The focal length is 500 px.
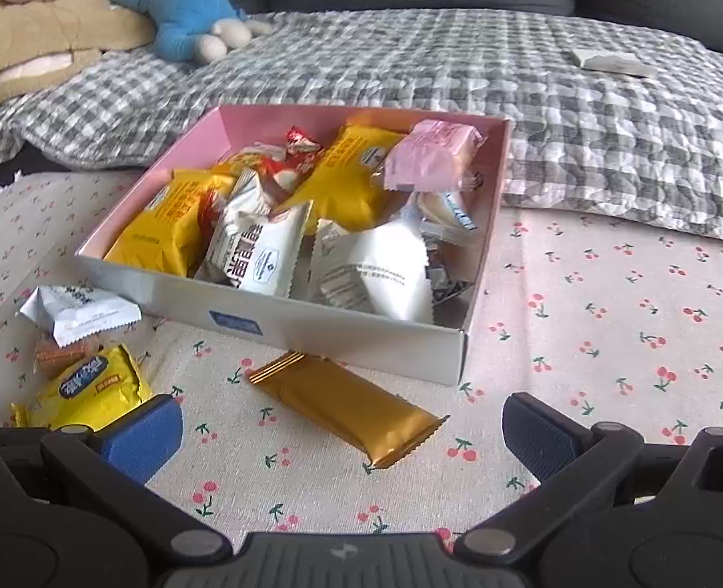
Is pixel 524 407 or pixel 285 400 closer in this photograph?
pixel 524 407

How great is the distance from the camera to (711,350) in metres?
0.25

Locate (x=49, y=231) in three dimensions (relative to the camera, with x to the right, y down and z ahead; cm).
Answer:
(-30.1, -6.0, 41.1)

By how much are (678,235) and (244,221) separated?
32.8 cm

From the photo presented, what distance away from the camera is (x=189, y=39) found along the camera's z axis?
656 millimetres

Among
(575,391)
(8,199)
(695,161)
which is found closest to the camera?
(575,391)

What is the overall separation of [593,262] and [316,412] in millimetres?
220

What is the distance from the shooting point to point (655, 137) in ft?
1.12

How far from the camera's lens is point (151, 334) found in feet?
0.98

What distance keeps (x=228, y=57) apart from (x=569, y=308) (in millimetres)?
556

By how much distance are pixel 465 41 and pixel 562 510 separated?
0.61 meters

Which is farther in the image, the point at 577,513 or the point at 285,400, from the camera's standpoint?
the point at 285,400

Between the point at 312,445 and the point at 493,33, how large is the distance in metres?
0.57

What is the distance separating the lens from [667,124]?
342mm

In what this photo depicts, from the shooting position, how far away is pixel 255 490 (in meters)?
0.21

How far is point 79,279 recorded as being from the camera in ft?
1.16

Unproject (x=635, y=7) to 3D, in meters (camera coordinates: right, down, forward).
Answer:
(0.469, -0.476, 0.638)

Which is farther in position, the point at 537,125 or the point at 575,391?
the point at 537,125

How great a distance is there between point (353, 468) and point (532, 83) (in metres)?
0.35

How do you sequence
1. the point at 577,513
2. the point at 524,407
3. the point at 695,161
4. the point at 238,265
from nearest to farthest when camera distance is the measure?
the point at 577,513 < the point at 524,407 < the point at 238,265 < the point at 695,161

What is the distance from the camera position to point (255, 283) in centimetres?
27.4

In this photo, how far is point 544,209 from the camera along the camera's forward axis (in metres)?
0.37

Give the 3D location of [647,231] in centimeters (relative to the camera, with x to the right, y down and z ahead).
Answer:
(22.7, -4.7, 34.3)
